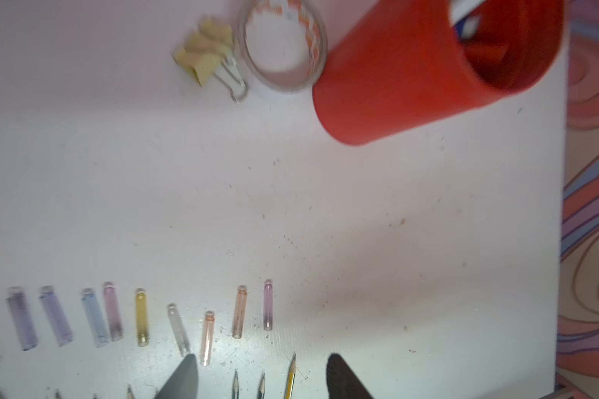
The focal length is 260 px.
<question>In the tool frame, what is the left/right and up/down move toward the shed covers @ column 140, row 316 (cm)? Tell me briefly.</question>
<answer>You'd move 12.0 centimetres to the left and 10.2 centimetres down.</answer>
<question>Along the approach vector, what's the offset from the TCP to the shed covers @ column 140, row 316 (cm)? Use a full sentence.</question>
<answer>Along the gripper's pointing direction, the shed covers @ column 140, row 316 lies ahead of the fingertips by 12.5 centimetres.</answer>
